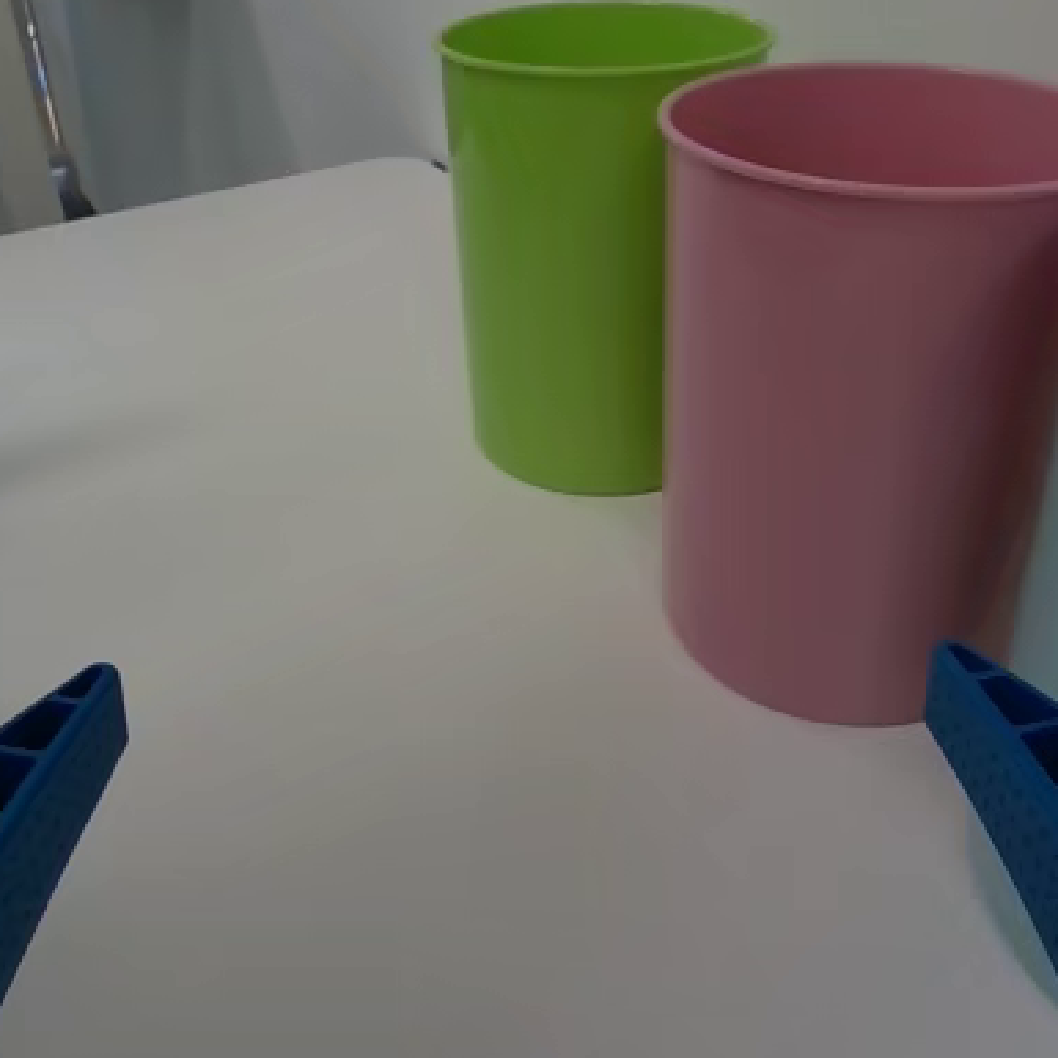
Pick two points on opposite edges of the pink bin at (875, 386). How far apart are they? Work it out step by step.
Physical size: about 26.3 cm
Edge pixels: (904, 67), (904, 724)
Apparent size = 724 - 67 = 657 px
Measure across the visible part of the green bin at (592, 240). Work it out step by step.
Physical size: about 26.8 cm
Edge pixels: (603, 1), (603, 496)
Apparent size = 496 - 1 = 495 px
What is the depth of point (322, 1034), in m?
0.321
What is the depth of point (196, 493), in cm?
57.5
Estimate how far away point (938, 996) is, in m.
0.324
